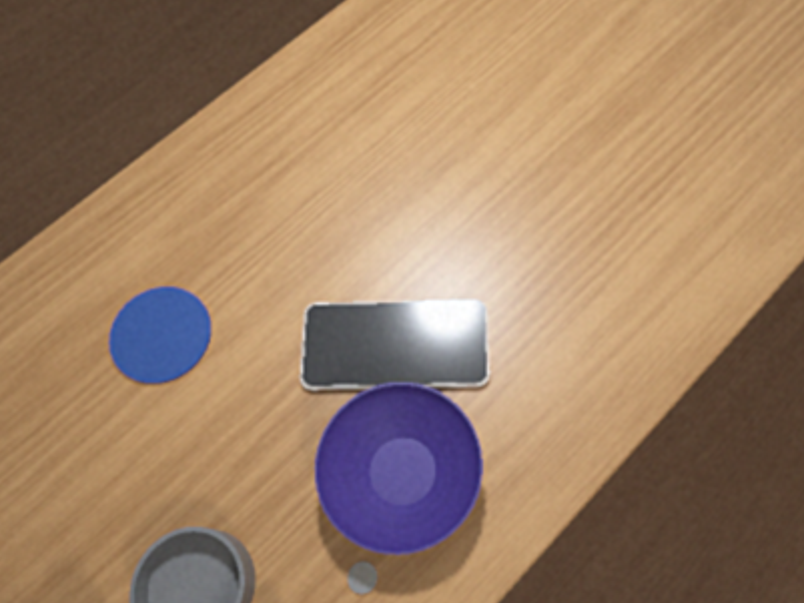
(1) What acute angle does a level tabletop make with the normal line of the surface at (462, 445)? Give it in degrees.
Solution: ~41°
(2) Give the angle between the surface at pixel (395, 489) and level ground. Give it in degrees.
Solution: ~0°
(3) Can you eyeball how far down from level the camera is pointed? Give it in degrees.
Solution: ~69°
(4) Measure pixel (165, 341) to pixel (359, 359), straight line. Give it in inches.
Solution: ~6.6 in
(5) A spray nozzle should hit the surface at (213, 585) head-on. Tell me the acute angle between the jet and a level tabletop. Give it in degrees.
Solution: ~90°
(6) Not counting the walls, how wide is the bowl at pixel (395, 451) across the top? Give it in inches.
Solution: ~4.8 in
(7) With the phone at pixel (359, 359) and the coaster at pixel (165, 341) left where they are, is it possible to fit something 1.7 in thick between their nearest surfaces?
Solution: yes
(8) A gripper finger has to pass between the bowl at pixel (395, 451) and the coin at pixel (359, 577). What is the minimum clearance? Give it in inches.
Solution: ~1.2 in
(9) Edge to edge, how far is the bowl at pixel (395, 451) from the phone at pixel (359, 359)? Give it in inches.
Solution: ~0.9 in
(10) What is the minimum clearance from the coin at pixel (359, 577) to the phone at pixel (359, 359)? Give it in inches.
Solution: ~5.3 in
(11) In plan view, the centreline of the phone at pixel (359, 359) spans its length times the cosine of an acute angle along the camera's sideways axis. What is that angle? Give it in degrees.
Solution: ~0°
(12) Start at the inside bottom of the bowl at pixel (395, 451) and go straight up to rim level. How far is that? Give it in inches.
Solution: ~1.5 in
